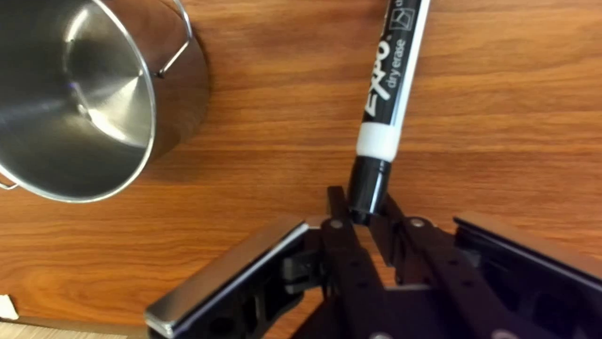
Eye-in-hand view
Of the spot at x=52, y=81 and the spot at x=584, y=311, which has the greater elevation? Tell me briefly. Of the spot at x=52, y=81 and the spot at x=584, y=311, the spot at x=584, y=311 is higher.
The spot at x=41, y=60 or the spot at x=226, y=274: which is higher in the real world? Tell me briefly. Of the spot at x=41, y=60 and the spot at x=226, y=274, the spot at x=226, y=274 is higher.
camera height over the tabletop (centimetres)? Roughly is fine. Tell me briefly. The camera is 20 cm above the tabletop.
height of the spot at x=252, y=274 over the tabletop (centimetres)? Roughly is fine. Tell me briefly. The spot at x=252, y=274 is 12 cm above the tabletop.
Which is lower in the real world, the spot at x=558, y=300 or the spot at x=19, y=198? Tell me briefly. Of the spot at x=558, y=300 and the spot at x=19, y=198, the spot at x=19, y=198 is lower.
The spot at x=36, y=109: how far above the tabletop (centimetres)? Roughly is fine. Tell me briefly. The spot at x=36, y=109 is 4 cm above the tabletop.
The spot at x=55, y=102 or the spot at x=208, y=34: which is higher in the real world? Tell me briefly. Of the spot at x=55, y=102 and the spot at x=208, y=34, the spot at x=55, y=102 is higher.
